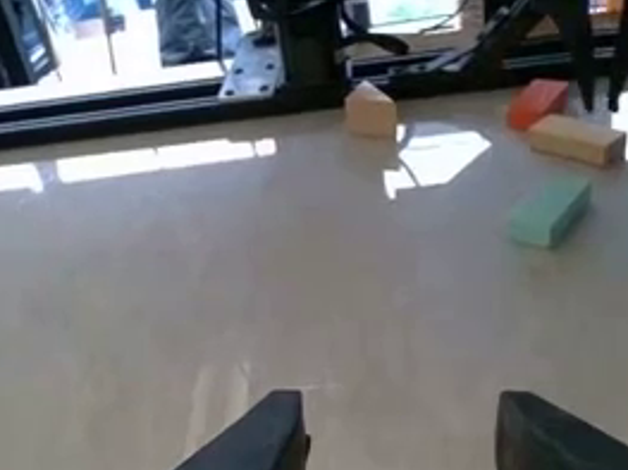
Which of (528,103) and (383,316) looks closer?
(383,316)

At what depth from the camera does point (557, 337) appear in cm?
39.2

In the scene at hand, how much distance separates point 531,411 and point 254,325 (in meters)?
0.348

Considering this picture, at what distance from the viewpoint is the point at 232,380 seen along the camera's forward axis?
39.7 cm

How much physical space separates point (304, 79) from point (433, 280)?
0.977ft

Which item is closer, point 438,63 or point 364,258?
point 364,258

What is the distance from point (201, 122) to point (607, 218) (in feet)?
1.203

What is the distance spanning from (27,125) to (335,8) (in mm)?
302

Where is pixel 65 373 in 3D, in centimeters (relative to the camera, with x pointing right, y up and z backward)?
(-13.8, -7.7, -42.2)

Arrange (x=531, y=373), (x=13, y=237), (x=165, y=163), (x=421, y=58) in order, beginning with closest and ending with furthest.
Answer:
(x=531, y=373)
(x=13, y=237)
(x=165, y=163)
(x=421, y=58)

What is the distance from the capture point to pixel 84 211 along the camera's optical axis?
0.584m

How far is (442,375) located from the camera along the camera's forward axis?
37.9 centimetres

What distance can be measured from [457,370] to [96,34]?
325.4 cm

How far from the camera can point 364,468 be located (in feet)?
1.102

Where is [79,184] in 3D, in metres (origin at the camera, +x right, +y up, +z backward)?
(-0.189, 0.039, -0.627)

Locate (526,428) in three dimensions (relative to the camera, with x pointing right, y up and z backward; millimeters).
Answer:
(25, -23, -89)

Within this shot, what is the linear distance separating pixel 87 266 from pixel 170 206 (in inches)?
3.27

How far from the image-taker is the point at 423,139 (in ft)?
1.993

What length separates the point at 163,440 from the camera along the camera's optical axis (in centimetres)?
36.8

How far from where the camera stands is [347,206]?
0.536 meters

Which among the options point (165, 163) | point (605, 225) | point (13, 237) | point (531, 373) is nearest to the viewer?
point (531, 373)

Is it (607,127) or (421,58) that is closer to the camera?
(607,127)

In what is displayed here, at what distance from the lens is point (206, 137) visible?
0.671 metres
